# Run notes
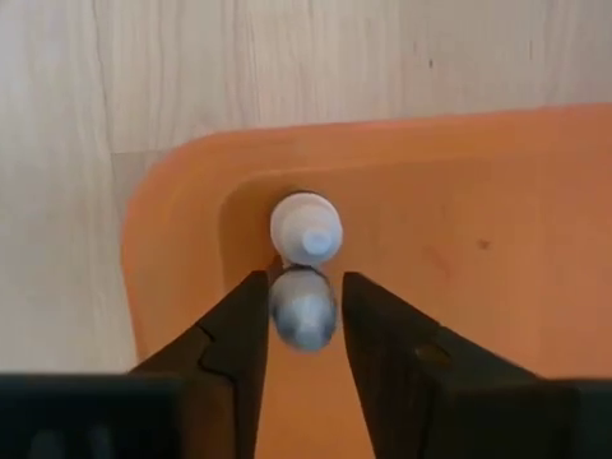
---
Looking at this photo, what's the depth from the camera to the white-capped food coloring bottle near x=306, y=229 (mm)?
108
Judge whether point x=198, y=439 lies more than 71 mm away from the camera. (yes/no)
no
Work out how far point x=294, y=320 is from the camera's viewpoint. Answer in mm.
100
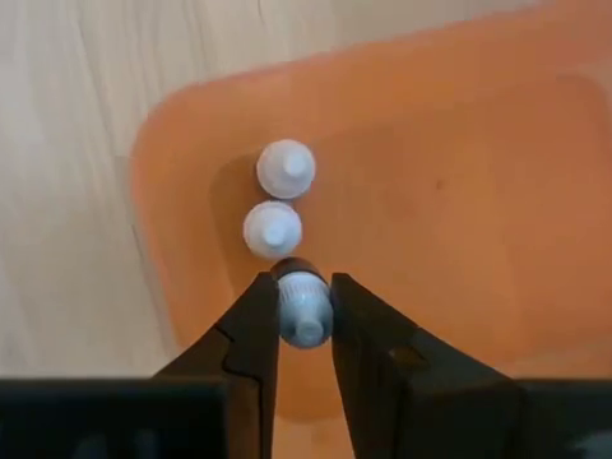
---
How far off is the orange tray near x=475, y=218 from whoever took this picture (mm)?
169
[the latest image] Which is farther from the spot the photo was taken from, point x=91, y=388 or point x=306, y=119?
point x=306, y=119
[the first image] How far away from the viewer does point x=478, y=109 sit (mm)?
137
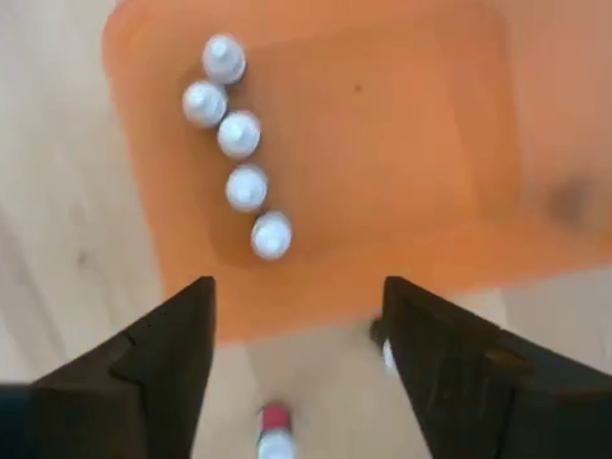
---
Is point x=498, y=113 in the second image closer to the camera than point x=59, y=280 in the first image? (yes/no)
no
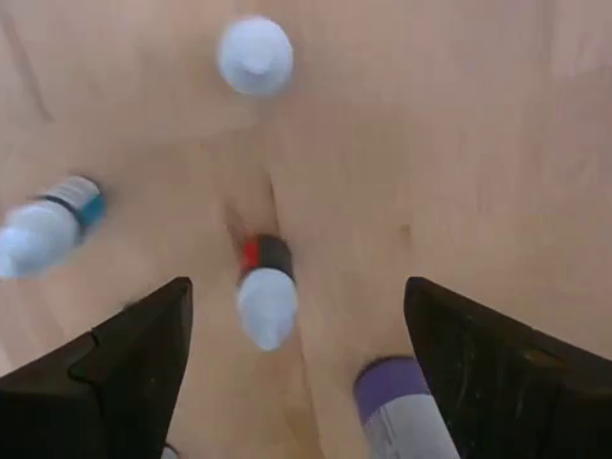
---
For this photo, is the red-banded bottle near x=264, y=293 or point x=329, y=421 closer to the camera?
red-banded bottle near x=264, y=293
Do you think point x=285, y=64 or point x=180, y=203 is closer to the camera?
point x=285, y=64
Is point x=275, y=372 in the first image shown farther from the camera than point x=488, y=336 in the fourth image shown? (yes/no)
yes
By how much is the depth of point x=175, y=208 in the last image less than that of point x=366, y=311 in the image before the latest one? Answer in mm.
85
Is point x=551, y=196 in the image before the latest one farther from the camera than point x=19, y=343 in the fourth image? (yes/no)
yes
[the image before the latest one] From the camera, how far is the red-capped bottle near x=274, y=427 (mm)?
210
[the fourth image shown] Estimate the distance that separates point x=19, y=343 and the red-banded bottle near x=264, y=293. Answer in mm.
113
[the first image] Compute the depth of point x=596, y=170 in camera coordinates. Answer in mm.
146
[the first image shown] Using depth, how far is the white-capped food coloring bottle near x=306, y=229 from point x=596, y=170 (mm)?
106
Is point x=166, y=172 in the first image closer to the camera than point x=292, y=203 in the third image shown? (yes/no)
yes
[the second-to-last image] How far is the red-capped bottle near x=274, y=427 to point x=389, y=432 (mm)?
72
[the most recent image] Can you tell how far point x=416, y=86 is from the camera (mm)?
134
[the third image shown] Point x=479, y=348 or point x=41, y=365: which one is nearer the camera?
point x=479, y=348
